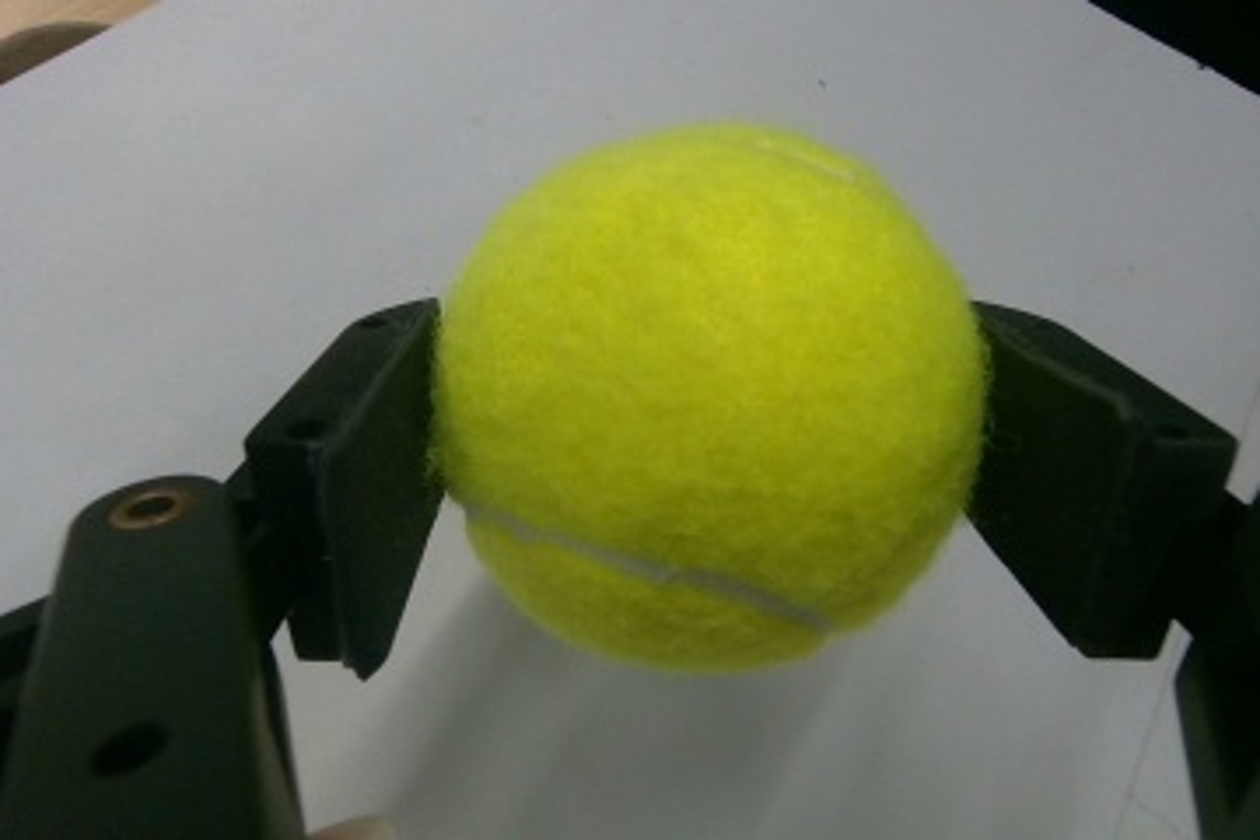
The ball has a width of 6.9 cm.
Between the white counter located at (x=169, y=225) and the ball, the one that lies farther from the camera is the white counter.
